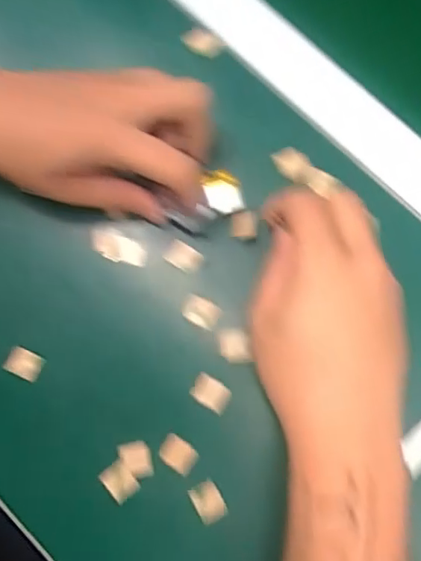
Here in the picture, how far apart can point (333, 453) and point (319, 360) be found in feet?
0.136

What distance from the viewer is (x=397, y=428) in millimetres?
268

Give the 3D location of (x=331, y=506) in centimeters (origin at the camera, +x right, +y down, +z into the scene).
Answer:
(5.4, 10.1, 25.1)

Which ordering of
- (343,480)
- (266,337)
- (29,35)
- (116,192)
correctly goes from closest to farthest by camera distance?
(343,480) < (266,337) < (116,192) < (29,35)

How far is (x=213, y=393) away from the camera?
0.338 meters

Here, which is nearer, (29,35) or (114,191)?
(114,191)

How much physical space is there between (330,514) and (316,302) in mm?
95

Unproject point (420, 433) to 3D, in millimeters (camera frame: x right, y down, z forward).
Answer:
(123, 90, 324)

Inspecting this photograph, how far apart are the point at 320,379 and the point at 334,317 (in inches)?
1.14

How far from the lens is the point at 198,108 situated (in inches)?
12.35

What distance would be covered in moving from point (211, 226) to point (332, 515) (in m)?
0.179

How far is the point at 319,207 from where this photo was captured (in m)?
0.297

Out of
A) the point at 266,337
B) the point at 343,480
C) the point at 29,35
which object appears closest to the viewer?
the point at 343,480

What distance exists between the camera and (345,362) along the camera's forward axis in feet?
0.831

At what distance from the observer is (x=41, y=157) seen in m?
0.315

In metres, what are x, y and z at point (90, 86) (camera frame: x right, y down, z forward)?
(-0.070, -0.114, 0.326)

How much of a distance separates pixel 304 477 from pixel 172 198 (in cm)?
16.5

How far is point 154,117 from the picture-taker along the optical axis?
0.324 m

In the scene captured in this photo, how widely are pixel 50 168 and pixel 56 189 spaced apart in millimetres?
16

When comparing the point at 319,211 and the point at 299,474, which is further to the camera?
the point at 319,211

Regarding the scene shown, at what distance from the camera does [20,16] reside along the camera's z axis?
64.4 centimetres

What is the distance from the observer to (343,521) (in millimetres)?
250

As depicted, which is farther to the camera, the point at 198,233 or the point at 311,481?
the point at 198,233
